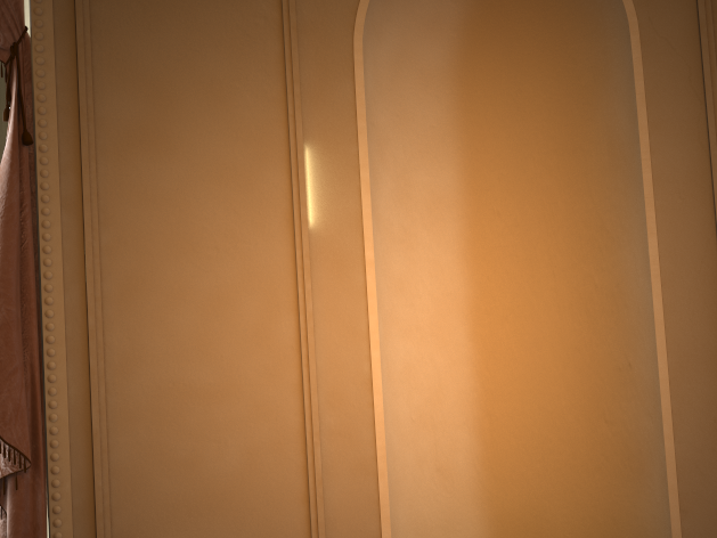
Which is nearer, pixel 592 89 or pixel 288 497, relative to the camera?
pixel 288 497

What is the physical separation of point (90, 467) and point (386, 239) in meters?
1.27

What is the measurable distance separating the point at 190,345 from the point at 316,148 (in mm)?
768

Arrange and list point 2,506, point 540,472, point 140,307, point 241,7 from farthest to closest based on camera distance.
point 540,472, point 241,7, point 140,307, point 2,506

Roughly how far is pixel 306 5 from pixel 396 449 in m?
1.52

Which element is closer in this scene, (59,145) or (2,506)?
(2,506)

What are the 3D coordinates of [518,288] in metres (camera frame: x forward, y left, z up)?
(3.78, -0.60, -0.08)

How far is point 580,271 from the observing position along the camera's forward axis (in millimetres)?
3675

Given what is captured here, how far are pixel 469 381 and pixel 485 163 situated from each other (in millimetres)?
829

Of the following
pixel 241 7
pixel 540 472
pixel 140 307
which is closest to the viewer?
pixel 140 307

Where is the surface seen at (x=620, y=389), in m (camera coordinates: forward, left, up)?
(3.51, -0.92, -0.42)

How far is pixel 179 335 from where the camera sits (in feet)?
10.4

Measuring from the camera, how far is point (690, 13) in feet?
11.1

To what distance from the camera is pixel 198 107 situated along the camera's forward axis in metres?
3.31

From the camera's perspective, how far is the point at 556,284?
3.73m

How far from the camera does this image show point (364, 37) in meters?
3.51

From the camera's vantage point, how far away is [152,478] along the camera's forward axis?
309 centimetres

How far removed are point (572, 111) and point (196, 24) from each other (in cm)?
138

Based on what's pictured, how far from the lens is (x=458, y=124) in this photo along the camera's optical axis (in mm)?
3869

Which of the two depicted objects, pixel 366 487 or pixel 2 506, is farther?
pixel 366 487

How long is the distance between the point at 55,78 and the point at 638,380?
7.00ft

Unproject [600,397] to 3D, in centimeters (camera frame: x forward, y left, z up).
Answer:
(358, -87, -46)

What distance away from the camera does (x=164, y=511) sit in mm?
3081
